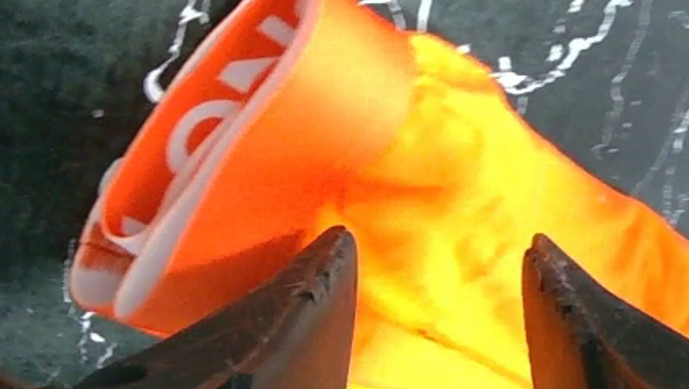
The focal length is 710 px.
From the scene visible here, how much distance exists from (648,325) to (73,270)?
0.346 feet

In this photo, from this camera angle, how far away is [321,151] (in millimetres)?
134

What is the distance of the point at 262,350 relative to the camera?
86 mm

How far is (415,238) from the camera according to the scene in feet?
0.532

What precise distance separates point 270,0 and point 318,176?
0.112 feet

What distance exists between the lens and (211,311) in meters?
0.140

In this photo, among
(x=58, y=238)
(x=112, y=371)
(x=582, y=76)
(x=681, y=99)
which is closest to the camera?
(x=112, y=371)

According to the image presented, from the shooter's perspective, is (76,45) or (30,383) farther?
(30,383)

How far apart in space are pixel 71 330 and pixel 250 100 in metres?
0.073

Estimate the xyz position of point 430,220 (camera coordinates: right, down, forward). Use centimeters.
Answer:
(2.0, 0.6, 16.1)

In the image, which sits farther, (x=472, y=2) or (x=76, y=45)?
(x=472, y=2)

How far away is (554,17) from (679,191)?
10.5 centimetres

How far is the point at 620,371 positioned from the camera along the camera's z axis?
0.072 metres

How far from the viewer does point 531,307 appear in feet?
0.446

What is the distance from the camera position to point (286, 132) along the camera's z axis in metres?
0.129

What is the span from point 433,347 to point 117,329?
7.5 cm

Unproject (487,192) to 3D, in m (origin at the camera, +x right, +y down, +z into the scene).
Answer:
(0.034, 0.000, 0.166)

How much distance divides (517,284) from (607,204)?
0.143ft

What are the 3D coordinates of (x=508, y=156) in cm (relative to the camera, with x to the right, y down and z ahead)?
(4.0, -0.9, 16.6)

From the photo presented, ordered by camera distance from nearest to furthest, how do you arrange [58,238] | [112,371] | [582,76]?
1. [112,371]
2. [58,238]
3. [582,76]

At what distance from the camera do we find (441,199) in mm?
160

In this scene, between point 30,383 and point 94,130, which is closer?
point 94,130

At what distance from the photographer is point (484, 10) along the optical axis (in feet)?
0.568
